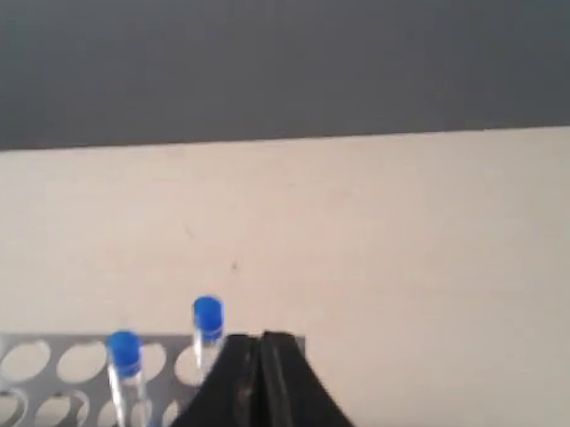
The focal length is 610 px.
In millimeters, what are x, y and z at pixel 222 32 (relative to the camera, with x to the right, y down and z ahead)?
(-85, -244, 827)

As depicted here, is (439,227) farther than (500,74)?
No

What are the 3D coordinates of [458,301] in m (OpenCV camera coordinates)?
(0.110, 0.056, 0.396)

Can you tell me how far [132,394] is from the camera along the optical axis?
252 millimetres

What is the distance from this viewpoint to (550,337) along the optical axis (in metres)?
0.368

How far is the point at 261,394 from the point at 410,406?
10.25 inches

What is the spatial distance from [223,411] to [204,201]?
16.87 inches

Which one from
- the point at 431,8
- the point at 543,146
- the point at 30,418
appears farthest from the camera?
the point at 431,8

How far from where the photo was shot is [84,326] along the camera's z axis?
0.399 meters

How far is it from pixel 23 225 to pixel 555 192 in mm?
424

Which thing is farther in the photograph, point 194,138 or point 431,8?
point 194,138

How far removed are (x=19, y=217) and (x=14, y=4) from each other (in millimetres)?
454

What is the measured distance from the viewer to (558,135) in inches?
21.79

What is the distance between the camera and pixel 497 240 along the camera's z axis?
44.2 cm

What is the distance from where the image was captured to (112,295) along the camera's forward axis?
1.383ft

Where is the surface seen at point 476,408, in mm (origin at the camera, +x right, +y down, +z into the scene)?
(101, 104, 332)

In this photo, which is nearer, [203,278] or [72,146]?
[203,278]

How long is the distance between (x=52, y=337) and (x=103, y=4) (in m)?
0.635

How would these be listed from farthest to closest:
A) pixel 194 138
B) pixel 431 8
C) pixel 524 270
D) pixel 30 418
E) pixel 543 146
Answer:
pixel 194 138 > pixel 431 8 > pixel 543 146 > pixel 524 270 > pixel 30 418

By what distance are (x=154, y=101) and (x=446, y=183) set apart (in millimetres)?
532

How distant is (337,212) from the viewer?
0.482 metres

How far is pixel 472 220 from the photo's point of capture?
1.517ft

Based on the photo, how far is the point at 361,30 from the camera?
32.00 inches
